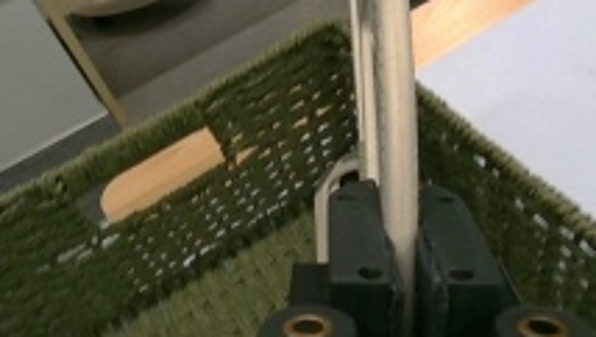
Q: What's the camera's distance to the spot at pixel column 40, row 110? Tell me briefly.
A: Along the camera's viewing axis, the spot at pixel column 40, row 110 is 141.3 centimeters out.
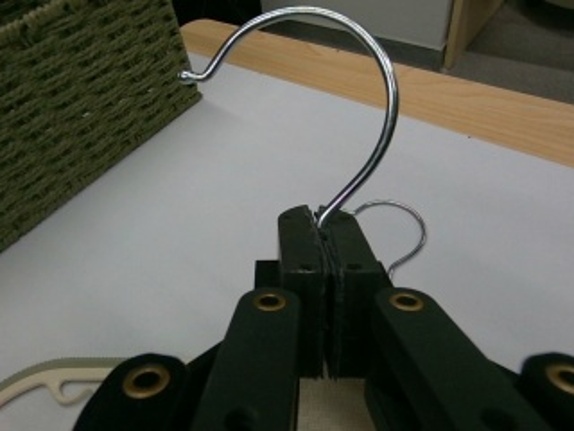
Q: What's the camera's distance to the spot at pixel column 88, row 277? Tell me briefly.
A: Along the camera's viewing axis, the spot at pixel column 88, row 277 is 25.0 centimeters out.
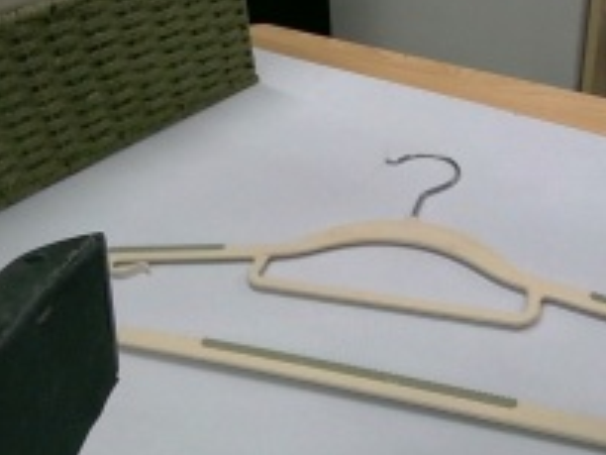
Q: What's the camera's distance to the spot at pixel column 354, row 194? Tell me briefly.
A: Along the camera's viewing axis, the spot at pixel column 354, row 194 is 41.3 centimeters out.
